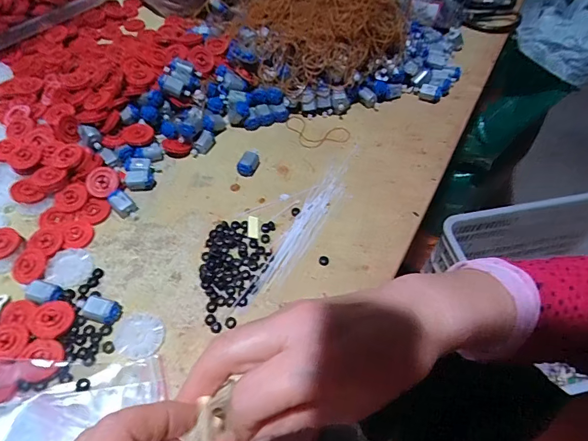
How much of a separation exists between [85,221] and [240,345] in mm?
280

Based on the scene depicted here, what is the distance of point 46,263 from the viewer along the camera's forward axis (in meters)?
0.37

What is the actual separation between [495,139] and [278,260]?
0.62 metres

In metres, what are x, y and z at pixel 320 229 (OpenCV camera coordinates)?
(0.027, 0.010, 0.415)

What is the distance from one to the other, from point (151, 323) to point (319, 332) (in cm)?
20.6

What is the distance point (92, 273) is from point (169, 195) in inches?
4.35

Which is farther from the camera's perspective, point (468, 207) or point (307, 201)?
point (468, 207)

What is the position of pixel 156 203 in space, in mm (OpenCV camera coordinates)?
(-146, -18, 426)

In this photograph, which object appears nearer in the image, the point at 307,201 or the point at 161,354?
the point at 161,354

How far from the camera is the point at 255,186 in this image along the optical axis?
17.59 inches

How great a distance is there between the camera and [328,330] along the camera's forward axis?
19.7cm

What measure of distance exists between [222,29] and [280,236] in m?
0.36

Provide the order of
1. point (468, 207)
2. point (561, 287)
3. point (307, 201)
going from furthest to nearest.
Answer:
point (468, 207) → point (307, 201) → point (561, 287)

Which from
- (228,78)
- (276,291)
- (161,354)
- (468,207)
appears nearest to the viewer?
(161,354)

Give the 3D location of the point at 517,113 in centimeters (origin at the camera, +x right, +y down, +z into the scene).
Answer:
(41.5, -19.9, 74.9)

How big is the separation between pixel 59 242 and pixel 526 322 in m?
0.40

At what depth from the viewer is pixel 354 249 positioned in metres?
0.40

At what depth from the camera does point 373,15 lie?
19.21 inches

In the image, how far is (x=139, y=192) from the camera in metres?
0.43

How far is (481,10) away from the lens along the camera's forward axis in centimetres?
69.3

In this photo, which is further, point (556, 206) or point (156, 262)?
point (556, 206)

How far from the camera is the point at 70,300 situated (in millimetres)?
356

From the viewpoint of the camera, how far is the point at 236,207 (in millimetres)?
427
